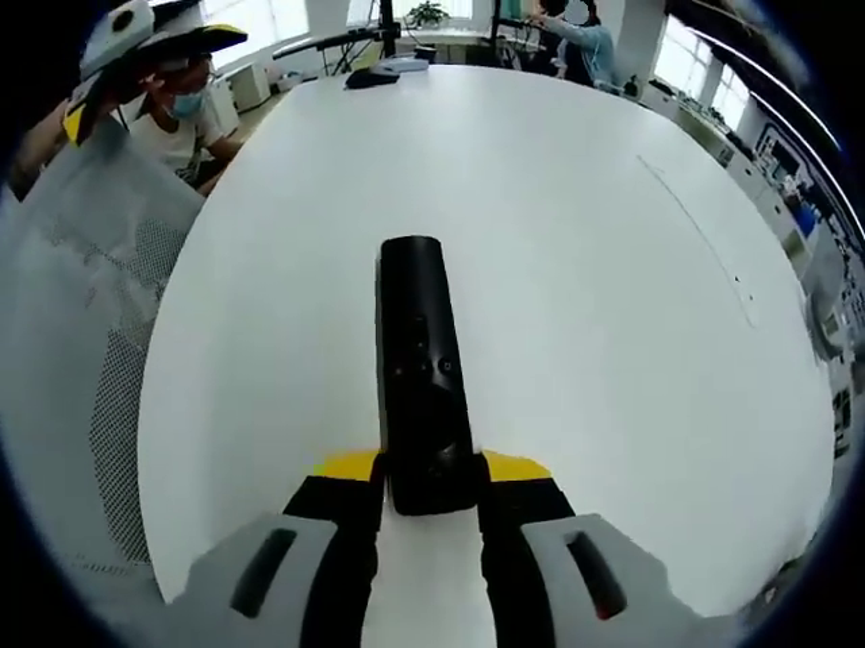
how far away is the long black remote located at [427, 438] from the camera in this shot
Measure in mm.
118mm
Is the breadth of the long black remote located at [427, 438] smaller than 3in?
yes
